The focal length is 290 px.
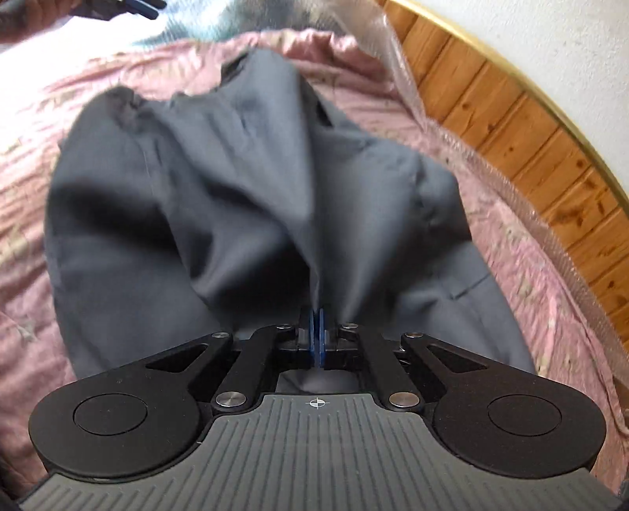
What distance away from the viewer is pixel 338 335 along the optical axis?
0.106 meters

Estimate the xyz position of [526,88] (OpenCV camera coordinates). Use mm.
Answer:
(361, -296, 356)

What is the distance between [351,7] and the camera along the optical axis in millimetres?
445

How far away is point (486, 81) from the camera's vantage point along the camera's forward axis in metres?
0.403

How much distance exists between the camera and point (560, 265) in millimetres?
419

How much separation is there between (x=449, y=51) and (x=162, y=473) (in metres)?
0.640

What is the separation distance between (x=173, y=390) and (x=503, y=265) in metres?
0.469

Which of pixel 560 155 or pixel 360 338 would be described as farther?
pixel 560 155

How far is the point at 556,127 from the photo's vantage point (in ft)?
1.134

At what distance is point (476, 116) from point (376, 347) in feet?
1.781

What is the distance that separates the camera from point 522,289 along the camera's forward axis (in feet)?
1.267

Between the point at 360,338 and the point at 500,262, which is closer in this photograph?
the point at 360,338

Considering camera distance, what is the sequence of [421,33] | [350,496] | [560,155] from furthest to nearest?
1. [421,33]
2. [560,155]
3. [350,496]

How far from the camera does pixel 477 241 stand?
1.322 feet

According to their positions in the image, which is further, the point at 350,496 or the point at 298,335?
the point at 298,335

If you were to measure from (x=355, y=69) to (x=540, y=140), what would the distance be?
1.187 feet

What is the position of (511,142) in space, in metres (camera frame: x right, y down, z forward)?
(0.346, -0.207, 0.423)

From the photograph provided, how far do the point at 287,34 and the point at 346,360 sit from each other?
569 millimetres

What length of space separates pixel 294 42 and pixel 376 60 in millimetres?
166

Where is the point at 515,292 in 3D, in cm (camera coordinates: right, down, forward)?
(29.5, 5.4, 37.3)

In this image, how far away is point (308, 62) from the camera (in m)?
0.459

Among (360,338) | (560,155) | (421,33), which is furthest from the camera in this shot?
(421,33)

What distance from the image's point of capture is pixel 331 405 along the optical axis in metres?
0.058
